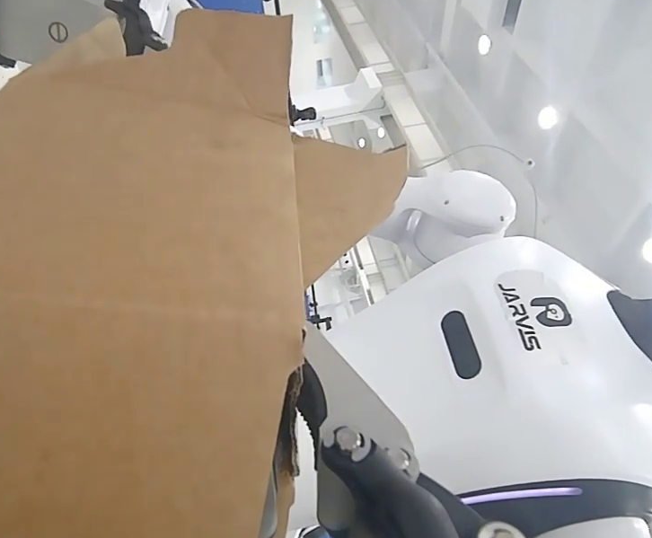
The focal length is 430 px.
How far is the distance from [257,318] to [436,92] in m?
7.36

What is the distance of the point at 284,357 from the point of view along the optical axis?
7.2 centimetres

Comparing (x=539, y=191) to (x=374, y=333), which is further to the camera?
(x=539, y=191)

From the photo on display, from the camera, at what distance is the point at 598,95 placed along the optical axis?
4737mm

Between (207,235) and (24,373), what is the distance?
4.0 cm

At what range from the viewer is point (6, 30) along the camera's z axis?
0.649 feet

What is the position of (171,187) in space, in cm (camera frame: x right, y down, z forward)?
(-3.3, -1.7, 9.2)

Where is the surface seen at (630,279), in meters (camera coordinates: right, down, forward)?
(3.094, 0.108, 4.500)

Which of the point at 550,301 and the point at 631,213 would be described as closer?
the point at 550,301

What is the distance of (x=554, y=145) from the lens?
5.28 m

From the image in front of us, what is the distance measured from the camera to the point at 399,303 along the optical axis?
1.528 feet

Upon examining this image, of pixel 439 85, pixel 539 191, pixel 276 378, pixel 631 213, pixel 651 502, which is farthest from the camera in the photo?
pixel 439 85

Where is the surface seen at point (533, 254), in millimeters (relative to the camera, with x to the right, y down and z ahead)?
(207, -14, 445)

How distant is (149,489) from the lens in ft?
0.18

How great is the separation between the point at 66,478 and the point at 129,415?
12 mm

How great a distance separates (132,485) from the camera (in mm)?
56

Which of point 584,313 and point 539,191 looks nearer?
point 584,313

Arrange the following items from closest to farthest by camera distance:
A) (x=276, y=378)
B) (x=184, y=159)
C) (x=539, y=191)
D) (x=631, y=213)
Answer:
(x=276, y=378) < (x=184, y=159) < (x=631, y=213) < (x=539, y=191)

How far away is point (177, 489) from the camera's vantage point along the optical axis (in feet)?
0.19

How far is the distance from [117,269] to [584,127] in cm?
580.0

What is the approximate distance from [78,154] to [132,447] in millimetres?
64

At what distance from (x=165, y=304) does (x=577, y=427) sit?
1.184ft

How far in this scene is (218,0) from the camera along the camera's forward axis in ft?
9.38
